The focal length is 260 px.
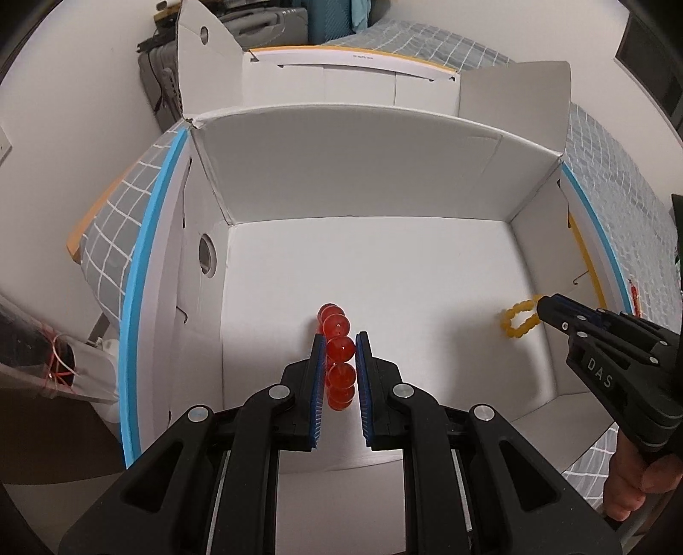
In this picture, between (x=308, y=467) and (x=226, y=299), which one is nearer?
(x=308, y=467)

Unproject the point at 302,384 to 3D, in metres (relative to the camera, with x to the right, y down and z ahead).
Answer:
(-0.013, 0.036, 0.086)

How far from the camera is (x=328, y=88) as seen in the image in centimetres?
30.4

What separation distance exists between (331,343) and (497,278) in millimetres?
209

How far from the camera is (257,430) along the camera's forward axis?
0.06m

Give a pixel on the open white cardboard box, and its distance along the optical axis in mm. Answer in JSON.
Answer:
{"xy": [384, 273], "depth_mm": 230}

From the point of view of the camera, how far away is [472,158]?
0.19 meters

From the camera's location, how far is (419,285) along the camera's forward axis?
229mm

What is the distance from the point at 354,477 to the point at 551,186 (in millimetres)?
329

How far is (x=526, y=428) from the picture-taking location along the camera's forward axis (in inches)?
6.99

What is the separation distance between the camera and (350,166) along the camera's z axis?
0.629 feet

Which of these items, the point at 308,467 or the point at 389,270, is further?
the point at 389,270

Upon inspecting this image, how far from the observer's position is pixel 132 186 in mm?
246

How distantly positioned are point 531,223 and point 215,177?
32.3 centimetres

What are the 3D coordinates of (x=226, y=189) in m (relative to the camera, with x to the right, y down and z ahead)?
(-0.093, -0.075, 0.193)

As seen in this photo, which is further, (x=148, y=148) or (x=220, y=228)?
(x=148, y=148)

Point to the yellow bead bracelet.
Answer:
[518, 320]

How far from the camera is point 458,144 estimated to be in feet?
0.57

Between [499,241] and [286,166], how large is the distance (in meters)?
0.24
